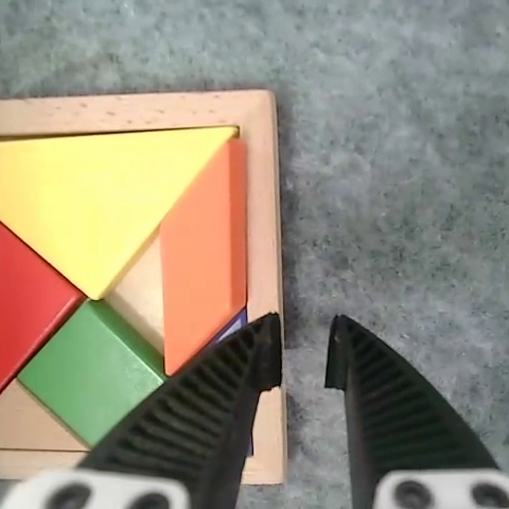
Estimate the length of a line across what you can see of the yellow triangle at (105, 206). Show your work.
Physical span ≈ 4.7 cm
Opposite edges: (101, 134), (110, 287)
Span in pixels = sqrt((110 - 101)^2 + (287 - 134)^2) = 153 px
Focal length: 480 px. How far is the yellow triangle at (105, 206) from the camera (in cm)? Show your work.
Distance = focal length * physical span / span in pixels = 480 * 4.7 / 153 = 14.7 cm
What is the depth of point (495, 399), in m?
0.16
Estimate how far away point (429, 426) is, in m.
0.09
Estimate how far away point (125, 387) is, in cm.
15.3
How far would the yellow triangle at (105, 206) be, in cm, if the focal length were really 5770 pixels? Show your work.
Distance = focal length * physical span / span in pixels = 5770 * 4.7 / 153 = 177.2 cm
